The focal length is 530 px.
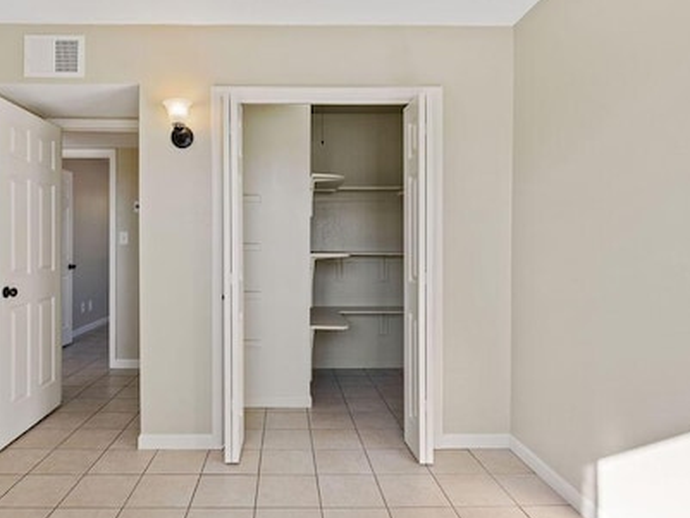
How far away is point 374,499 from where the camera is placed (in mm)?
2547

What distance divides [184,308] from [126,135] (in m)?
2.08

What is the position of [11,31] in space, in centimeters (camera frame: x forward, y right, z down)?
(286, -196, -133)

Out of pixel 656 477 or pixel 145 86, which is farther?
pixel 145 86

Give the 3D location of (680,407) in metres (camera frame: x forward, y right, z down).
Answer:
(1.92, 1.12, 0.50)

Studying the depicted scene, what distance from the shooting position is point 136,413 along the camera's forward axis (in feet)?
12.0

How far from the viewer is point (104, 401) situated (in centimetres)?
388

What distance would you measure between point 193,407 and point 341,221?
7.98ft

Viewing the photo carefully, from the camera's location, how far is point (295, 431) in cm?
341

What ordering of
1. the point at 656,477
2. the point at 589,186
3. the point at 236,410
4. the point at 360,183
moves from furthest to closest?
the point at 360,183 → the point at 236,410 → the point at 589,186 → the point at 656,477

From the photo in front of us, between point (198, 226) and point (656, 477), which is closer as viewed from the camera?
point (656, 477)

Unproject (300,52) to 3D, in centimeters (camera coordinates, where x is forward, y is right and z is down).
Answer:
(305, -27, -122)

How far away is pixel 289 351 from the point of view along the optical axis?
3.85 metres

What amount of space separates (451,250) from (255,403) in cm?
182

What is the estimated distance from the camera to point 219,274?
9.92ft

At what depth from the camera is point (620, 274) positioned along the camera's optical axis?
223 cm

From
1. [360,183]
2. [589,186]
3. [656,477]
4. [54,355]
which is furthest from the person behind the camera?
[360,183]

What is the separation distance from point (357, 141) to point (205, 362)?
270 cm

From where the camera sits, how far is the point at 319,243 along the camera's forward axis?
4.96 metres

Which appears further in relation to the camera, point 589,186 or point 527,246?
point 527,246

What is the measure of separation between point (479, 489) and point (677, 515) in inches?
37.2

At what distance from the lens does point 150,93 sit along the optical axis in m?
2.98

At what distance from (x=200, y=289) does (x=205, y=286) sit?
1.4 inches
